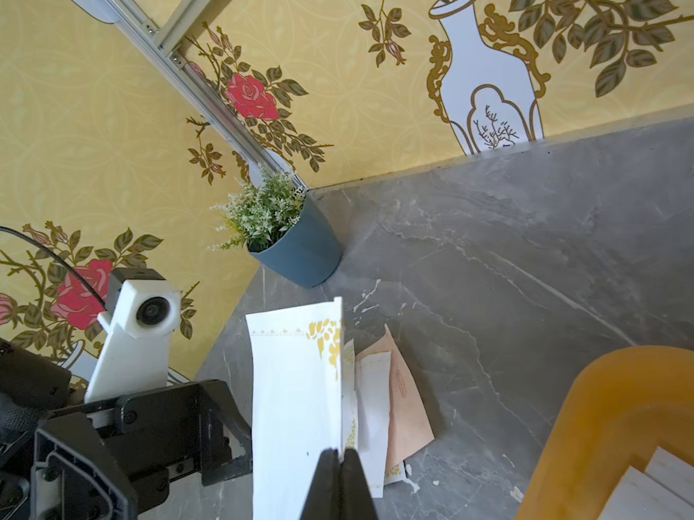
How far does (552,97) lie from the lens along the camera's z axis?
48.4 centimetres

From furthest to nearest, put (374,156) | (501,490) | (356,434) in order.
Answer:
(374,156), (356,434), (501,490)

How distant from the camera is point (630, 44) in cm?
40.7

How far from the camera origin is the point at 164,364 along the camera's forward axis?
0.761 feet

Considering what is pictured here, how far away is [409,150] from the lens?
0.649 metres

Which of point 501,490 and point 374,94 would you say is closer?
point 501,490

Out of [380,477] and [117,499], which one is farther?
[380,477]

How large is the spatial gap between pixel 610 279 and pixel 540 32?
28.8cm

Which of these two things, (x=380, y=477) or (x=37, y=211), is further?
(x=37, y=211)

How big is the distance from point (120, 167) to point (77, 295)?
236 mm

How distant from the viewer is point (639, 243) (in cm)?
35.2

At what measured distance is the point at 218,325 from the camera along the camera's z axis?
0.789 m

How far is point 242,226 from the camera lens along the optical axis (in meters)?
0.524

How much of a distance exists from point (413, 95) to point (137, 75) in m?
0.538

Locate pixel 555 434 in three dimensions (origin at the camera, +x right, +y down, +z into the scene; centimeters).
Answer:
(14.4, 11.3, 24.5)

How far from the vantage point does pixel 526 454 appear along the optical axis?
0.300 m

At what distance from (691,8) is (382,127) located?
389 mm

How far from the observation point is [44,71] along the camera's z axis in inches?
22.77

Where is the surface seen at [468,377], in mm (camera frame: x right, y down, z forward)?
(126, 115, 368)

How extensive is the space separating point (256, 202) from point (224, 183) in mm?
326

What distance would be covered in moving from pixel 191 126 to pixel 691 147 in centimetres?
80.2

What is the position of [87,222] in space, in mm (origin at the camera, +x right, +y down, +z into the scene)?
(-476, -63, 619)

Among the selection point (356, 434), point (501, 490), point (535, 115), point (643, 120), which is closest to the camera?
point (501, 490)
